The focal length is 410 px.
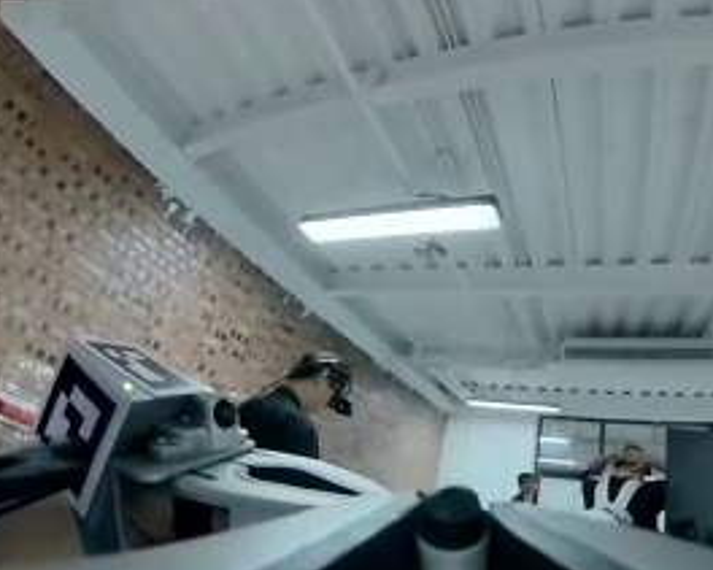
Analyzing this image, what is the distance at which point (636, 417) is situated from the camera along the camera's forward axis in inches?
152.86

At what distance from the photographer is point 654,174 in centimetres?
176.7

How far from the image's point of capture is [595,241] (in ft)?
7.893

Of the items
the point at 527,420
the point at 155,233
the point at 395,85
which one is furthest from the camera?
the point at 527,420

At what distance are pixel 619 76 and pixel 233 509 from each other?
1.986 m

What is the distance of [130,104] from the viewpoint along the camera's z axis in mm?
2232

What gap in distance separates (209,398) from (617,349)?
3.749m

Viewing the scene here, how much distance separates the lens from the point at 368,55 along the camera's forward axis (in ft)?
5.883

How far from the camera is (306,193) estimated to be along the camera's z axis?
9.523ft

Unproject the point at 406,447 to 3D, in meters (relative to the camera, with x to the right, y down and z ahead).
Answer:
(0.585, 2.077, 4.996)

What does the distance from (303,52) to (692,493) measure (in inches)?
111.45

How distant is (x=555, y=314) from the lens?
344.9 centimetres

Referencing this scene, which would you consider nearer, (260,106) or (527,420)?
(260,106)

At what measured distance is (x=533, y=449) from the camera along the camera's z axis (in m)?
4.398

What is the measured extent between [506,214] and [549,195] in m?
0.335

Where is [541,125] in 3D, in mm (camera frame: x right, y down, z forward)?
(886, -804, 1800)

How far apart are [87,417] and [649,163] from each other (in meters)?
2.339

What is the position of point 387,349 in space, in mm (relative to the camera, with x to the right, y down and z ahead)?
(335, 729, 4560)

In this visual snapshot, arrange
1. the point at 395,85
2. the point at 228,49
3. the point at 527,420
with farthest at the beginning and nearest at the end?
the point at 527,420 > the point at 228,49 > the point at 395,85

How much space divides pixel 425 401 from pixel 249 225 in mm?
3488

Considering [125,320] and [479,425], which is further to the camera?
[479,425]

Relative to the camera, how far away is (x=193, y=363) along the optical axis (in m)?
2.613

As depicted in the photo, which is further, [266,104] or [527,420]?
[527,420]
